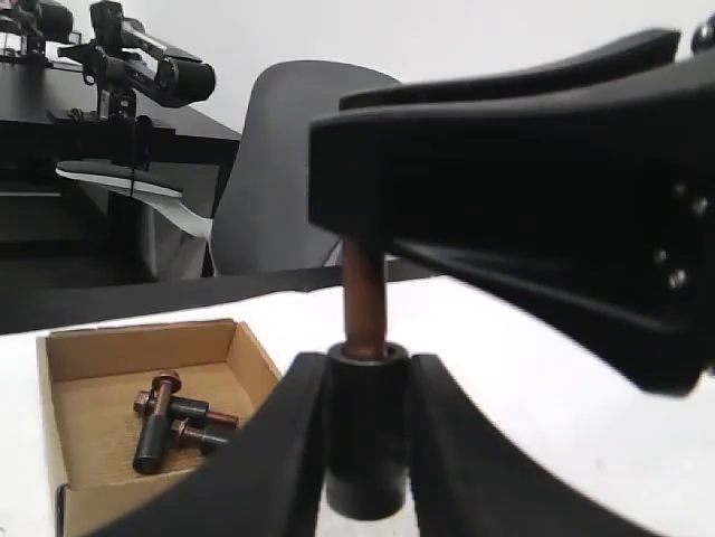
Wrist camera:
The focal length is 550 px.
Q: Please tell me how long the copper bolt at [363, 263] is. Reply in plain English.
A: 2.3 cm.
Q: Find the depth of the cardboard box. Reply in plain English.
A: I'd say 43.4 cm.
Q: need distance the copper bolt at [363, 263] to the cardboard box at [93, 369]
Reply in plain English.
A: ~39.7 cm
